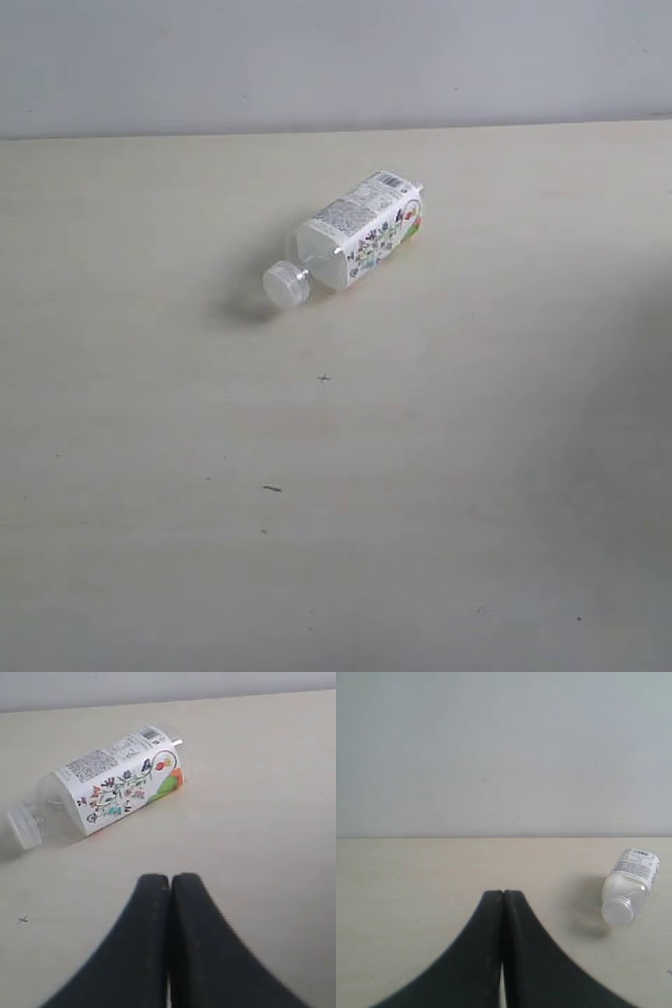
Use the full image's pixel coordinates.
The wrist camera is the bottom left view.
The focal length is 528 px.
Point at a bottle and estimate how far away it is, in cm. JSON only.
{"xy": [106, 792], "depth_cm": 49.3}
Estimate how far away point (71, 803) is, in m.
0.489
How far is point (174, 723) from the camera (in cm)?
67.1
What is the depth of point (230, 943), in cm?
8.7
